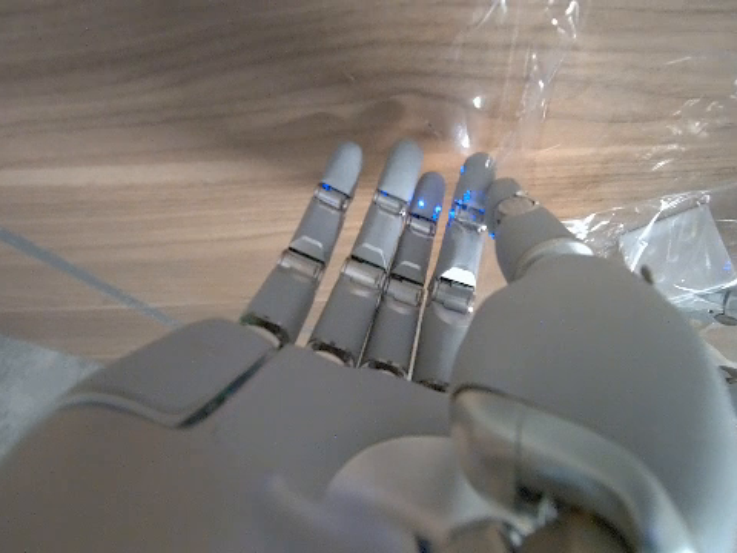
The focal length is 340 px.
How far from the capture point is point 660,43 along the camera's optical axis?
0.416ft

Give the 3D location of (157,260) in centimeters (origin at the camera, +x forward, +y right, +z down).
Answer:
(28.7, -16.3, -1.1)

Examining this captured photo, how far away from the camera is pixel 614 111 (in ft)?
0.500

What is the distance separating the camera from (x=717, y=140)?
161 mm

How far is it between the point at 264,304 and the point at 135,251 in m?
0.230

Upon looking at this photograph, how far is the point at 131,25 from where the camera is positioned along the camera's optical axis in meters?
0.140

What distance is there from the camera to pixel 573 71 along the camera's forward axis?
0.454 ft

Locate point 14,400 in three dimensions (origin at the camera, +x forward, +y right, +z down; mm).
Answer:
(445, -410, 135)

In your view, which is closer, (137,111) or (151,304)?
(137,111)

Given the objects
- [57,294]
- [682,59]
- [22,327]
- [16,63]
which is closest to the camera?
[682,59]

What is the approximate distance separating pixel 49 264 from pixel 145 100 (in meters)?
0.209

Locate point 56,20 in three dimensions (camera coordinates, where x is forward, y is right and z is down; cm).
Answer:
(14.1, -11.3, -8.7)

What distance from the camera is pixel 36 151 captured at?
0.641 feet

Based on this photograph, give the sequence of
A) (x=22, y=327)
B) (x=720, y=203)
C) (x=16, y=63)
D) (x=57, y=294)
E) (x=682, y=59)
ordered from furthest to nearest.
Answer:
(x=22, y=327) → (x=57, y=294) → (x=720, y=203) → (x=16, y=63) → (x=682, y=59)

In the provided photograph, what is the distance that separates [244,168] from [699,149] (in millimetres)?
248

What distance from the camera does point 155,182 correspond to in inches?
8.30

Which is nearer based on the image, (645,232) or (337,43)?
(337,43)

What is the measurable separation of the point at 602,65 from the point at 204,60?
16.4 centimetres

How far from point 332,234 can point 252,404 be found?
6.9 centimetres

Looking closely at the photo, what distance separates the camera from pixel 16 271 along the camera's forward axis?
307mm

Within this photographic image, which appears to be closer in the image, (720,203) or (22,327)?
(720,203)

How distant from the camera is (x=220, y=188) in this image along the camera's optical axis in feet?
0.697

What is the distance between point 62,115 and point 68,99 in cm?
1.3
